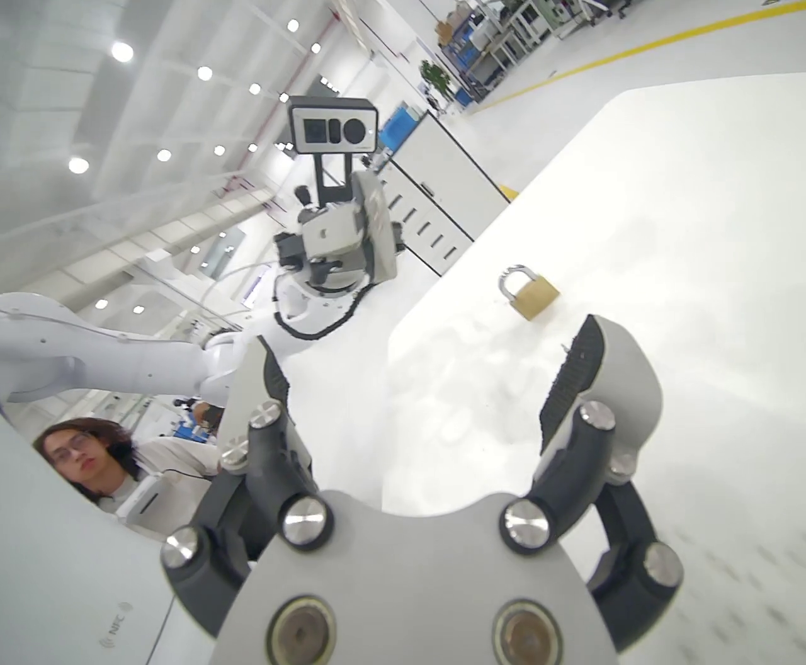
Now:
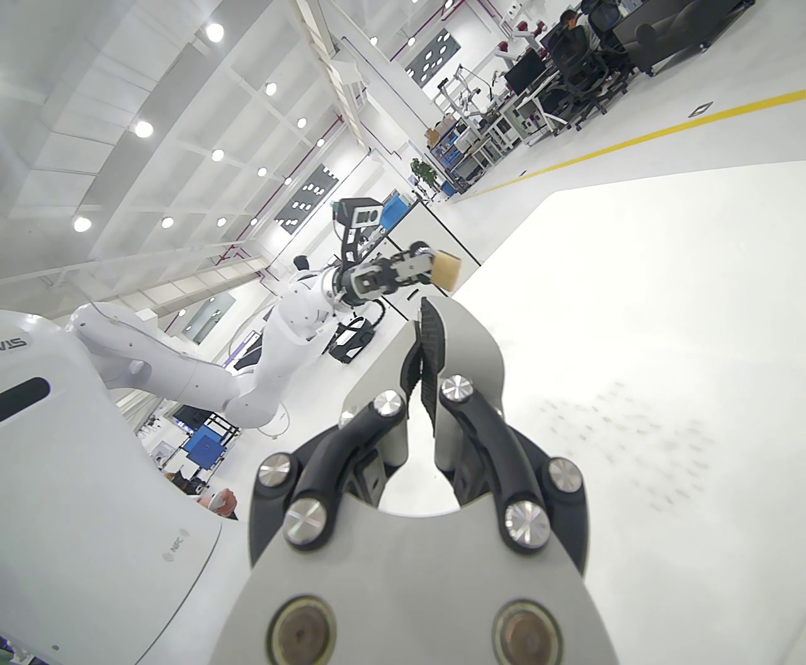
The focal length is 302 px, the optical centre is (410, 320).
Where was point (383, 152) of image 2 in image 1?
[388, 55]
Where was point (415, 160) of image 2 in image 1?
[425, 62]
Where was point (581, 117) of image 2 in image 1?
[625, 2]
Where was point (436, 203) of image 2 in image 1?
[449, 116]
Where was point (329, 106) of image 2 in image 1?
[323, 2]
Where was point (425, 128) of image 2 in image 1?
[435, 21]
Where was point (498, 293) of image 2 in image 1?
[539, 251]
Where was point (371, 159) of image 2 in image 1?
[375, 64]
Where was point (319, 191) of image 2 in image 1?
hidden
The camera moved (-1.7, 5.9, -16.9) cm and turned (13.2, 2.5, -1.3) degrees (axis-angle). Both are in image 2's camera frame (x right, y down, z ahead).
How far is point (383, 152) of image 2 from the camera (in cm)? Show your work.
In image 1: (388, 55)
Lens distortion: too large to triangulate
Depth: about 614.7 cm
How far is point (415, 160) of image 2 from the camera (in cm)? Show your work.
In image 1: (425, 62)
Lens distortion: too large to triangulate
Depth: about 615.4 cm
